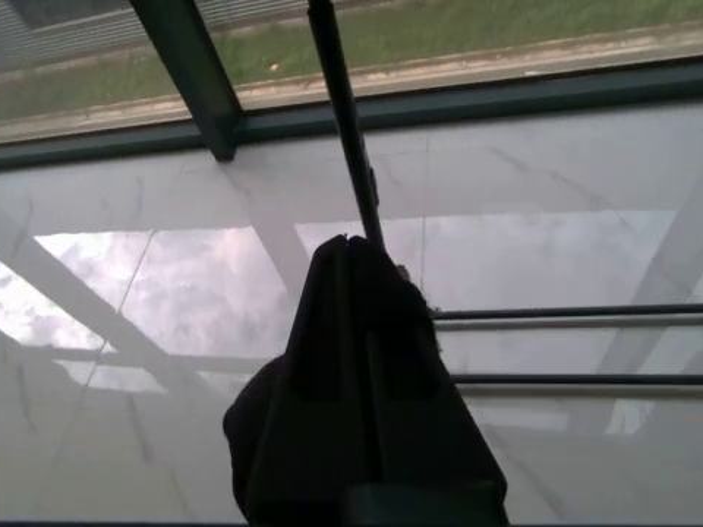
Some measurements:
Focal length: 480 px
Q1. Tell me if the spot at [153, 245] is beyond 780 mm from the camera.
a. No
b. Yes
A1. b

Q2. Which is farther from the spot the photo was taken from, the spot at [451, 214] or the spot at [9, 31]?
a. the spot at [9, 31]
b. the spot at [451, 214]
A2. a

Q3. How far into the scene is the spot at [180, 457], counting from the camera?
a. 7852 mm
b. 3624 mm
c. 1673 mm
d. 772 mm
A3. d

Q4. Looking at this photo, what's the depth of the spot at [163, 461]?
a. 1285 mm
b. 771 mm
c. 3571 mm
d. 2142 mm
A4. b

